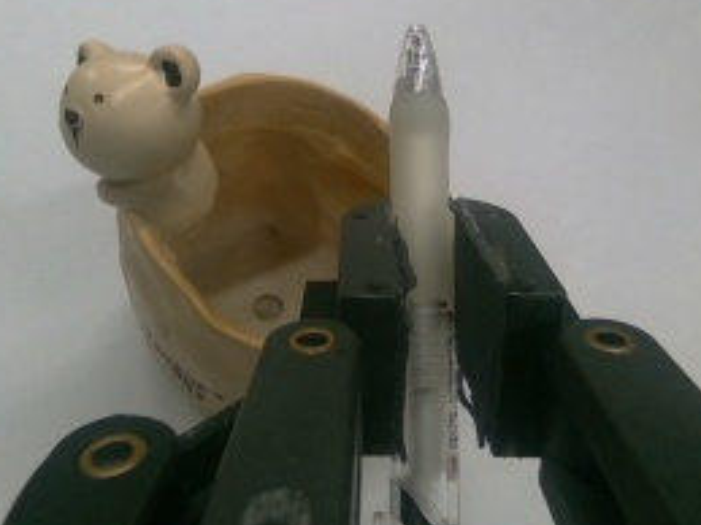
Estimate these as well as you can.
I'm trying to figure out how much farther back point (269, 23) is than point (209, 299). Any idea?
Answer: 8.5 cm.
Could you estimate how far point (166, 58) is from the camera?
Answer: 10.8 cm.
Which is further into the scene, point (31, 431) or point (423, 317)?
Answer: Point (31, 431).
Could you tell me how far apart point (209, 299) and point (472, 299) really are?
Answer: 12.6 cm.
From where this photo was taken, how far away is point (472, 299)?
Answer: 8.9 cm.
Point (31, 293) is how far from the camera?
Answer: 19.3 cm.
How far off is point (269, 23) from point (423, 317)?
Answer: 23.2 cm.
